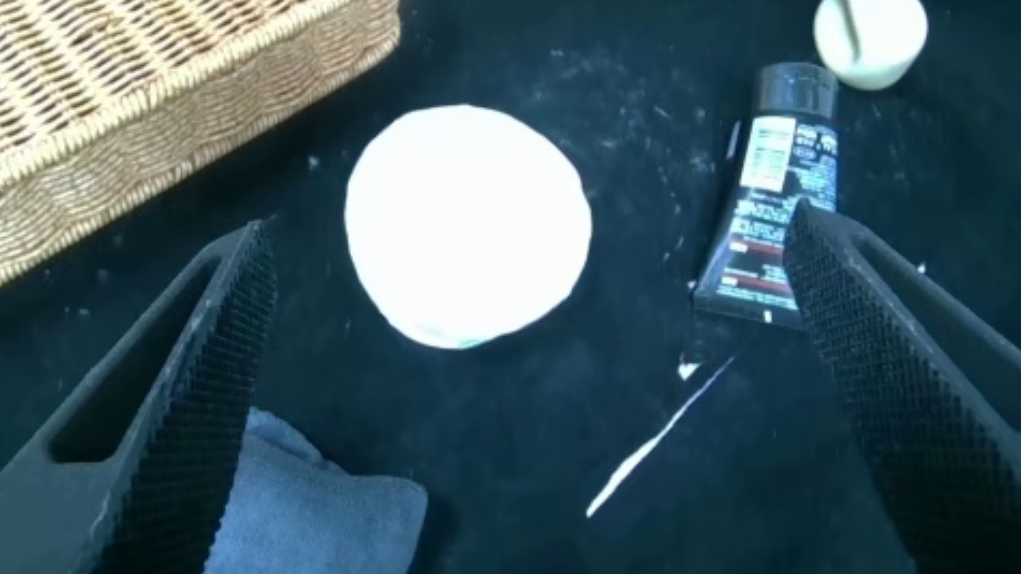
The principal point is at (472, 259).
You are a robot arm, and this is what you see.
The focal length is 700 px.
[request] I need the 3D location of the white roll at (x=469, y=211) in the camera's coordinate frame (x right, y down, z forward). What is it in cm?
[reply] (-0.1, -2.0, 29.1)
